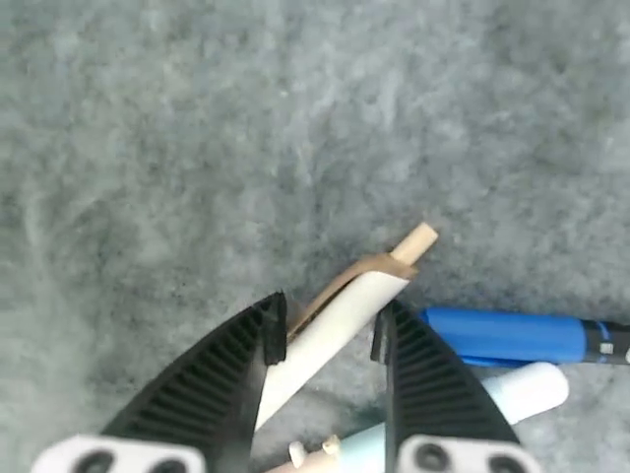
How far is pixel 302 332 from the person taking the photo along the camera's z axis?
139 mm

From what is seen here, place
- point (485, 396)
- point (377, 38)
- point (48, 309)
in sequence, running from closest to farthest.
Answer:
point (485, 396) < point (377, 38) < point (48, 309)

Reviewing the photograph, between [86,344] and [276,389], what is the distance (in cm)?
6.8

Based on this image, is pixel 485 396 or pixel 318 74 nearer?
pixel 485 396

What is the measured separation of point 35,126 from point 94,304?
0.189ft

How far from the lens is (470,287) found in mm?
136

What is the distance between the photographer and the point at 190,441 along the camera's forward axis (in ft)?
0.265

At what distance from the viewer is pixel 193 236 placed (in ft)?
0.451

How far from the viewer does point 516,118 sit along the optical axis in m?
0.120

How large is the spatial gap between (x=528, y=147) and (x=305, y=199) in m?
0.063

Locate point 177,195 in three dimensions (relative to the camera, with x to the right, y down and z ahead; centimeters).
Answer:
(-4.4, -1.2, 13.4)

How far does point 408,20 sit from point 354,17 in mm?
14

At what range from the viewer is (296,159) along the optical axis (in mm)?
128

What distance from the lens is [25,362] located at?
0.509ft

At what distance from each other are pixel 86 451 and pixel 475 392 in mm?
74

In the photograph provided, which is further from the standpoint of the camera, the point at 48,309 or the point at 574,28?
the point at 48,309

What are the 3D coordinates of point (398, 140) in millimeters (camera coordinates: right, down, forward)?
(21, -27, 124)

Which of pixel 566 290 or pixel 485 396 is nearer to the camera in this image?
pixel 485 396

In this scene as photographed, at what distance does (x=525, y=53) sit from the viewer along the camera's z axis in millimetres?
115

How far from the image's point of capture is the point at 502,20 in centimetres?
11.3

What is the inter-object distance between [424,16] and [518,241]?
6.8 centimetres

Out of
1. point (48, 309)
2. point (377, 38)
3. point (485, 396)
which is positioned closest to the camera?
point (485, 396)

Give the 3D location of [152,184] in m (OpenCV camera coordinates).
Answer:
(-0.051, -0.016, 0.133)
